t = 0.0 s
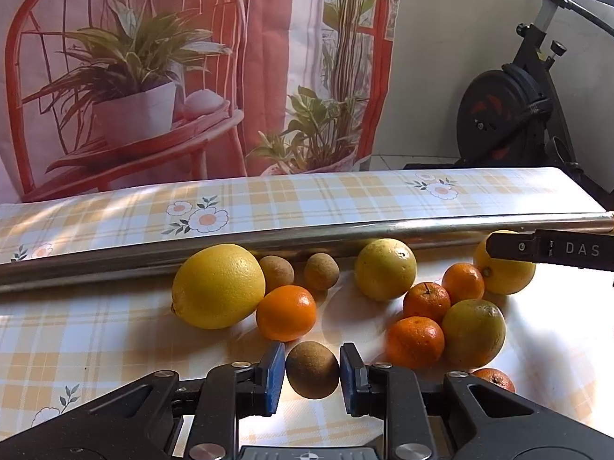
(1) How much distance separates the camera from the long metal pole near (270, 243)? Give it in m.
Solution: around 0.263 m
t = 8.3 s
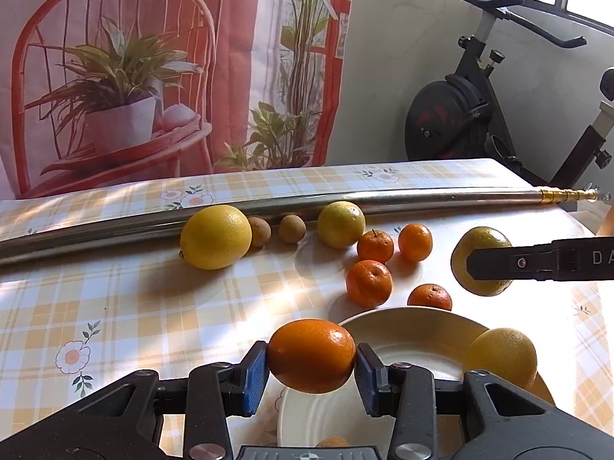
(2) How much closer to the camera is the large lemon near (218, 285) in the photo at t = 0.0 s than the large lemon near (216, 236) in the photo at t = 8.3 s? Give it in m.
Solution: 0.066 m
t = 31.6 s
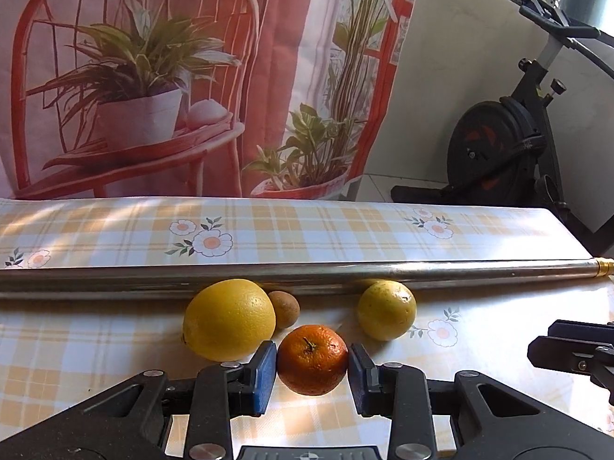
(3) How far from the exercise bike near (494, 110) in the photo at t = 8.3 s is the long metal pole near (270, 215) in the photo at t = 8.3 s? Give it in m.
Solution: around 1.049 m
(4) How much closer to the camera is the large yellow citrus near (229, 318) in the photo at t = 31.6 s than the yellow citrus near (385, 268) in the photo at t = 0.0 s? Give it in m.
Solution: 0.032 m
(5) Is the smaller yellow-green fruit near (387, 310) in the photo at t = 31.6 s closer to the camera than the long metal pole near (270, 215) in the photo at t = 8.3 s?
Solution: yes
